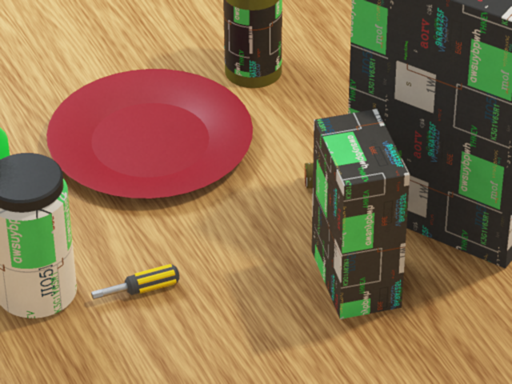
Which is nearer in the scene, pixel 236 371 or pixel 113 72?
pixel 236 371

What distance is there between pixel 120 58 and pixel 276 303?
426 mm

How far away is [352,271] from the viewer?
1.748m

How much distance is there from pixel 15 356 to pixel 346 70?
54.1 cm

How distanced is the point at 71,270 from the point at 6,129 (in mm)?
282

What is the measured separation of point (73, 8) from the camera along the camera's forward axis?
217.2 cm

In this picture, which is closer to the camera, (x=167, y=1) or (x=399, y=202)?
(x=399, y=202)

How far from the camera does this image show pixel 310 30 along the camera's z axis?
2.137m

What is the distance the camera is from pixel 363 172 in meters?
1.690

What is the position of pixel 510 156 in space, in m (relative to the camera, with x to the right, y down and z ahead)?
(0.235, -0.033, 1.748)

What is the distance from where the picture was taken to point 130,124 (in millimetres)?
2003

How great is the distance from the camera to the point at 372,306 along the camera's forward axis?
178.4cm

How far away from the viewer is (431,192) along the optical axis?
1.833 m

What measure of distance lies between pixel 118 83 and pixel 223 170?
7.42 inches

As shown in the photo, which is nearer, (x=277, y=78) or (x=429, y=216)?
(x=429, y=216)

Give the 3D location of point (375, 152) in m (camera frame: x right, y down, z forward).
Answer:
(0.108, -0.036, 1.711)

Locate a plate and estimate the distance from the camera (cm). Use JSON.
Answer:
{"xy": [150, 133], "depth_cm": 199.2}

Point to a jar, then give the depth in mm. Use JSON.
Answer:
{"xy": [34, 237], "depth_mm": 1716}

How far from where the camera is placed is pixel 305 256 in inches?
72.90
